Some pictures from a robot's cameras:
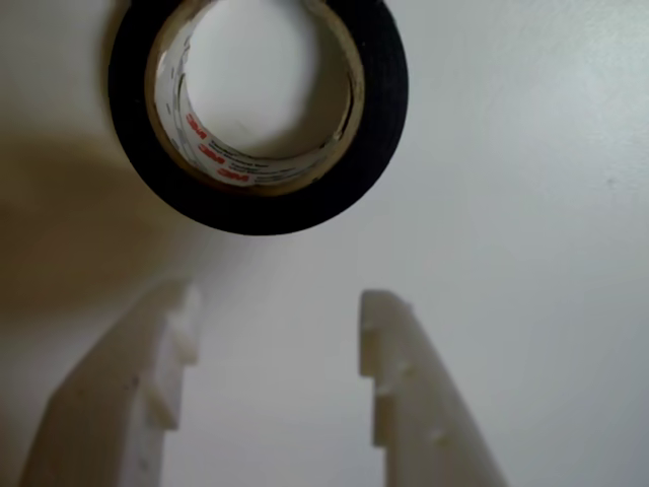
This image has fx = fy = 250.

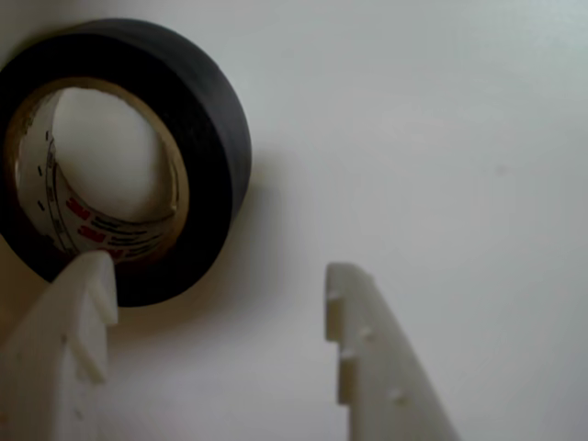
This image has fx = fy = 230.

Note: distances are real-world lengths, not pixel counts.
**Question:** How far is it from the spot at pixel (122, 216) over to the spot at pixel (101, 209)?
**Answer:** 1.3 centimeters.

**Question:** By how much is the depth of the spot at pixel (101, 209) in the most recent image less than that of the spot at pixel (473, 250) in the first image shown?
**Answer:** 2.0 centimeters.

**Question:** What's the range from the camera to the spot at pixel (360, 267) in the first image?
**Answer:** 15.3 centimeters.

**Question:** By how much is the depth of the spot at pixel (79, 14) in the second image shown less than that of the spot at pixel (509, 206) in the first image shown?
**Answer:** 4.1 centimeters.

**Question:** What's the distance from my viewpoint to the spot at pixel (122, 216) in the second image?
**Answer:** 13.4 centimeters.

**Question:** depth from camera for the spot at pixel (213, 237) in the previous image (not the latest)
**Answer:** 14.7 centimeters.

